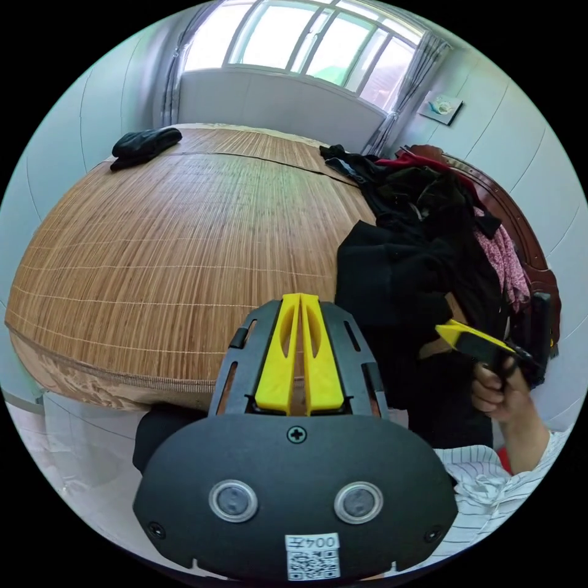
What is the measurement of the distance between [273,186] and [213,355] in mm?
540

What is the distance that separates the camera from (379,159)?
77.7cm

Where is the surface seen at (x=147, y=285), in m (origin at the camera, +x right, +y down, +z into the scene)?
(-0.258, -0.018, 0.243)

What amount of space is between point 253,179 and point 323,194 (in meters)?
0.265

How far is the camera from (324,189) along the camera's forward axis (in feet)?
2.064

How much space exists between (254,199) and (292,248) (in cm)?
20.8

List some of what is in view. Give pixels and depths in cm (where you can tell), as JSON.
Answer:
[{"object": "bare mat", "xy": [153, 244], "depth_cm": 28.8}, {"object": "pink patterned garment", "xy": [506, 264]}, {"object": "striped sleeve", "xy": [491, 491]}, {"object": "window", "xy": [306, 42]}, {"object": "small folded black garment", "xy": [144, 144]}]

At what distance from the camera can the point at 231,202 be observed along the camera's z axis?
41.8cm

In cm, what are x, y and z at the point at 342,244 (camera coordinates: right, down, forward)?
(12.8, -13.3, 43.9)

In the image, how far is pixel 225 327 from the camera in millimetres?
248

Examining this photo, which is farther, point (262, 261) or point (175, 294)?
point (262, 261)

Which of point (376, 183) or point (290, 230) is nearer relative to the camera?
point (290, 230)

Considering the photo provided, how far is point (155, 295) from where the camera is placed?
23.9cm

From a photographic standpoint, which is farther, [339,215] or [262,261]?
[339,215]

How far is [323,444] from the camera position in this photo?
0.136ft

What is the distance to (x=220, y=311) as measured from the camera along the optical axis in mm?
260

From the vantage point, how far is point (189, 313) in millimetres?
242

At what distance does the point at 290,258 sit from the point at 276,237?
0.066 metres
